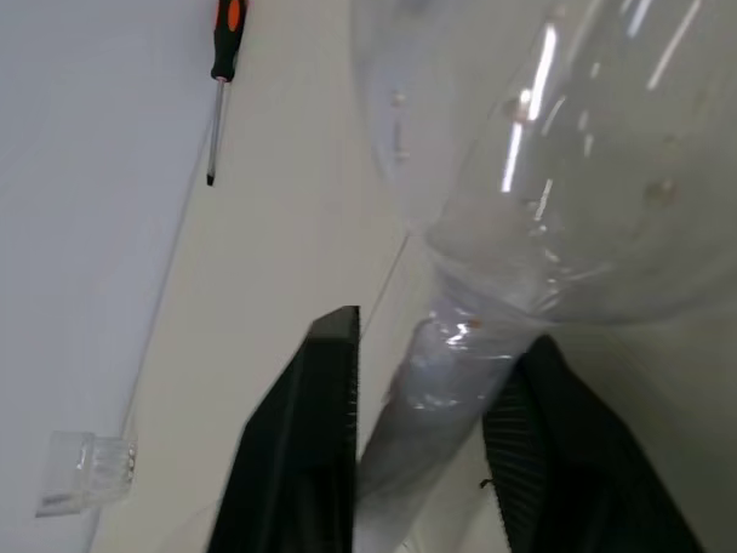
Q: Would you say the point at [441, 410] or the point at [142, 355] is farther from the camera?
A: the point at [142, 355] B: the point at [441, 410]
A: A
